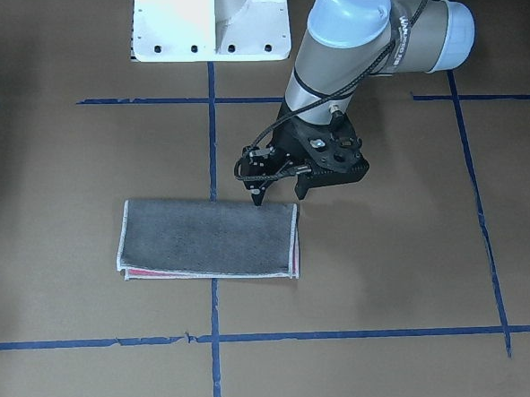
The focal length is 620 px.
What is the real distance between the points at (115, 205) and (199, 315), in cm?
21.5
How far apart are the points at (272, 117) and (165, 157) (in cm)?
18.2
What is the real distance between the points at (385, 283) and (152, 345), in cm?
33.5
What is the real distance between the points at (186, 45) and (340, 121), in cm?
42.8
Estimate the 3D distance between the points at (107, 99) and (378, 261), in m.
0.498
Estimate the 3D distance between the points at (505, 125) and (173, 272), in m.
0.590
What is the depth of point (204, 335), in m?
0.837
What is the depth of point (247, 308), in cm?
85.1
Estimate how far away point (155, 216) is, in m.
0.894
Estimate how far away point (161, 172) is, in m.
0.935
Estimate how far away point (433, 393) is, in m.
0.816
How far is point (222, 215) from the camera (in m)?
0.896
